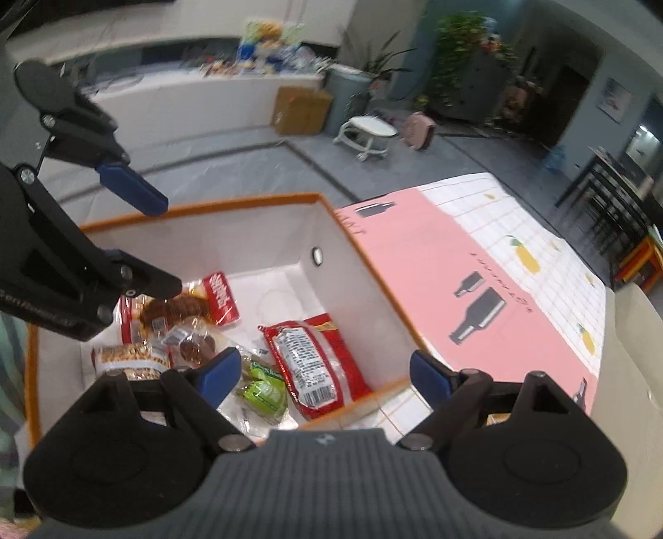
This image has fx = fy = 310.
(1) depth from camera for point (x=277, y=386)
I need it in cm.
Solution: 25.8 cm
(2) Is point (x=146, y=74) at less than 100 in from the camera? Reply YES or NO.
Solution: YES
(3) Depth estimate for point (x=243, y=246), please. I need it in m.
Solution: 0.333 m
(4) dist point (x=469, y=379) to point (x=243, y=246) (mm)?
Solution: 289 mm
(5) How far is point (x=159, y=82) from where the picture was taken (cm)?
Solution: 103.5 cm
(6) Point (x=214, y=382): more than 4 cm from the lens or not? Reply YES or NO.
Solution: YES
